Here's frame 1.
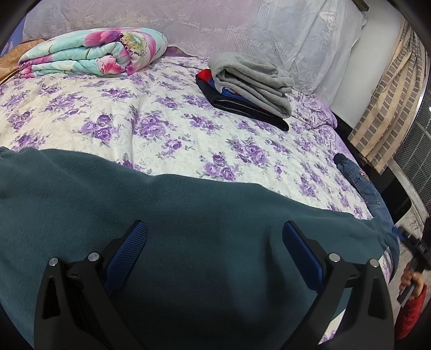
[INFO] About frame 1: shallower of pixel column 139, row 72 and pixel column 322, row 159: pixel column 139, row 72
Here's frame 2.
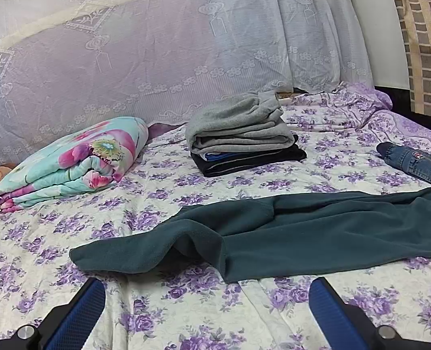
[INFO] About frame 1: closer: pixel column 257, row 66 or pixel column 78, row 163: pixel column 78, row 163
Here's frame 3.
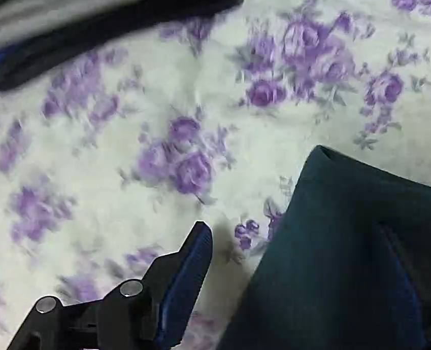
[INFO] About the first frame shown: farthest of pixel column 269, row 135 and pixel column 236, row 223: pixel column 269, row 135
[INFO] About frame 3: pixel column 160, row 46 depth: 18.3 cm
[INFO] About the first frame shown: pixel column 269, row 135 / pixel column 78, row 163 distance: 34.7 cm
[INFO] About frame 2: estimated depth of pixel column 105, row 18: 75.3 cm
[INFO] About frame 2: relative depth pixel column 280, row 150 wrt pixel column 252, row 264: 32.2 cm
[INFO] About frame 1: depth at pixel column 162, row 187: 12.7 cm
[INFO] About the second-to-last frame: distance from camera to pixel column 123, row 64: 82.5 cm
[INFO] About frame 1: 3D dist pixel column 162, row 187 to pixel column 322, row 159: 46.7 cm
